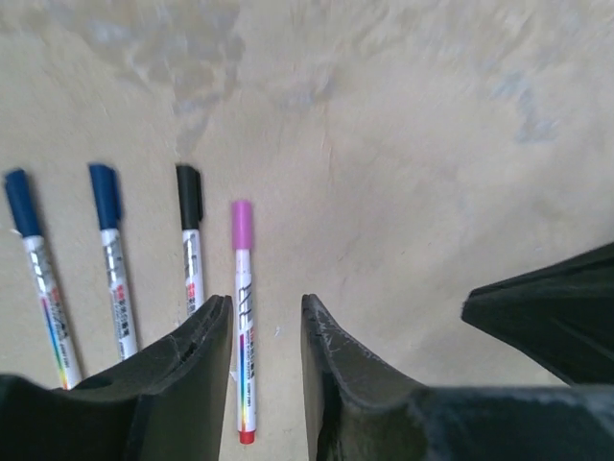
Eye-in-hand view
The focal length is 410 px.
fingertip approach offset of the pink-capped pen: 4.3 cm
